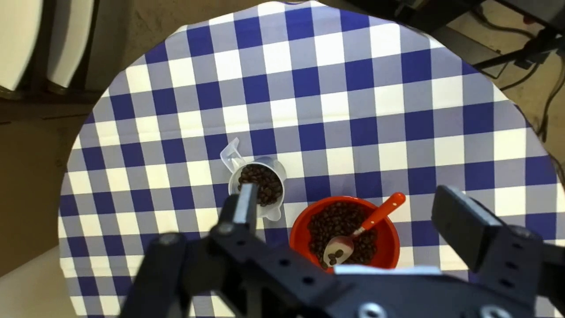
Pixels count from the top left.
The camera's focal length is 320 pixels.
The point at (500, 165) and the red handle at (384, 212): distance? (Unit: m) Return JSON. -> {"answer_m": 0.196}
Please tell me the depth of the red handle at (384, 212) as seen from the camera. (Unit: m) Return JSON. -> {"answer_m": 0.447}
Quick one: depth of the point at (292, 296)? (Unit: m) Return JSON. -> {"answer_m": 0.081}
Find the depth of the point at (341, 304). (Unit: m) Return JSON. -> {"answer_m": 0.074}
Give me the depth of the point at (116, 147). (Unit: m) Return JSON. -> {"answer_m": 0.587}
Which is further into the scene, the point at (503, 272) or the point at (500, 165)? Return JSON. -> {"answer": "point at (500, 165)"}
What distance separates the point at (32, 16) from the camera? (Unit: m) Return JSON. -> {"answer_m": 0.721}
Measure the point at (116, 147) to the point at (383, 164), straight line. (Unit: m) Return JSON. -> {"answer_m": 0.467}
